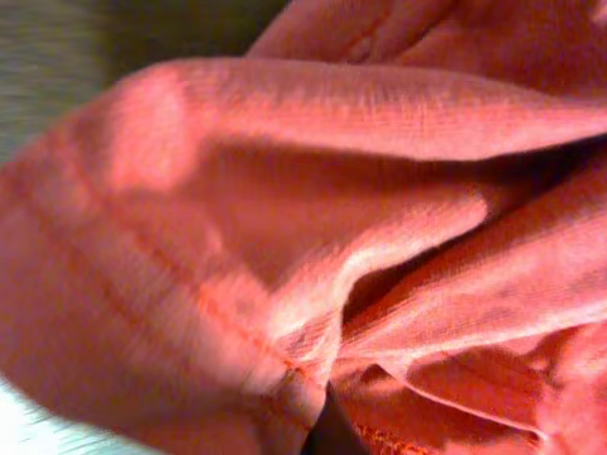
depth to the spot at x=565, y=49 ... 3.9 in
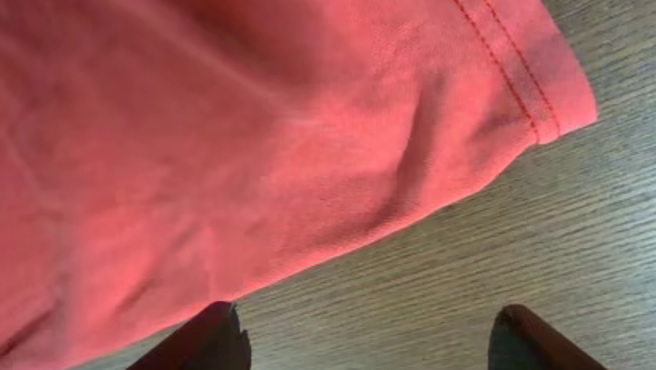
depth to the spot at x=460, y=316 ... 7.5 in
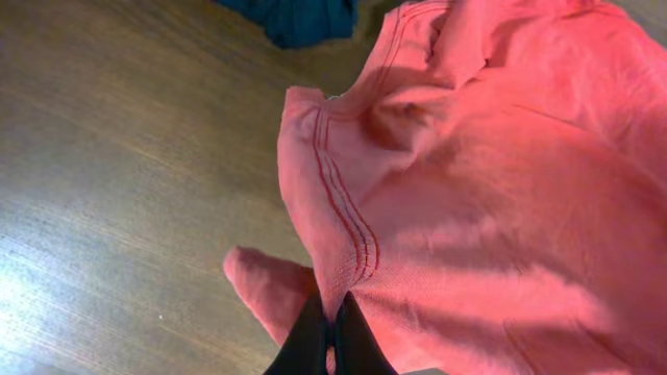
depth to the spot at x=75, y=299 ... 11.4 in
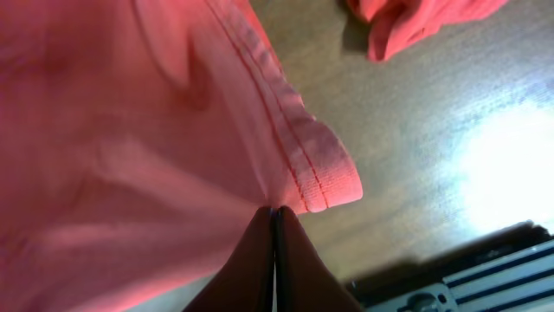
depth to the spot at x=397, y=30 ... 8.1 in
